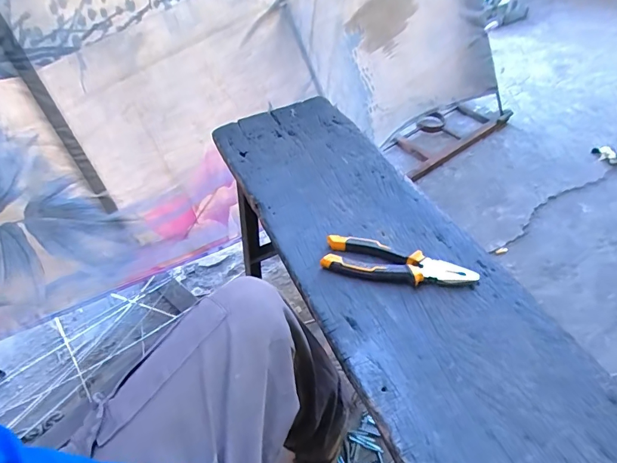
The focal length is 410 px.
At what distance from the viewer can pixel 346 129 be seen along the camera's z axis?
781 mm

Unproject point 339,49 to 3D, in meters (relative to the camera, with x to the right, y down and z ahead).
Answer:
(0.084, -0.497, 1.124)

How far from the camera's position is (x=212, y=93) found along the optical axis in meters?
0.99

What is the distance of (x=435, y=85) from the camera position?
4.458ft

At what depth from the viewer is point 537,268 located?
1.02 metres

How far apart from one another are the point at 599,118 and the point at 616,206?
41.7 cm

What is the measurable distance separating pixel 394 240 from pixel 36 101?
661mm

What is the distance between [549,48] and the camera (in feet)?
5.74

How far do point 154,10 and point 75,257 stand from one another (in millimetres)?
555

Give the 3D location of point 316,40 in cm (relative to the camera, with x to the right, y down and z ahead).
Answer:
(2.1, -49.1, 105.9)

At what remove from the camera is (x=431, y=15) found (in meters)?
1.27

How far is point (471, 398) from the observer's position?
0.44 m

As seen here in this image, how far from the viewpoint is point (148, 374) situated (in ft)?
1.28

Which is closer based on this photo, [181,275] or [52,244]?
[52,244]

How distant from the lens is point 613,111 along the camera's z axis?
55.60 inches

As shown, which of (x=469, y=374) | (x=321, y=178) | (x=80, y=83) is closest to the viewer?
(x=469, y=374)

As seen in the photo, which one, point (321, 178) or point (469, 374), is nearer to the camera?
point (469, 374)

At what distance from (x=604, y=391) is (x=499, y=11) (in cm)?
196.9

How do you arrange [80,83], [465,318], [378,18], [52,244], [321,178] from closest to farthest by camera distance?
[465,318]
[321,178]
[80,83]
[52,244]
[378,18]

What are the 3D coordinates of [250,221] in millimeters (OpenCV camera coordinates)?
(-121, -22, 856)

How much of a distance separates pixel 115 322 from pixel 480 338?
2.697 feet

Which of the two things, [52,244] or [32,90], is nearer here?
[32,90]

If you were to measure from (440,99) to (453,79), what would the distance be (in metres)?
0.07
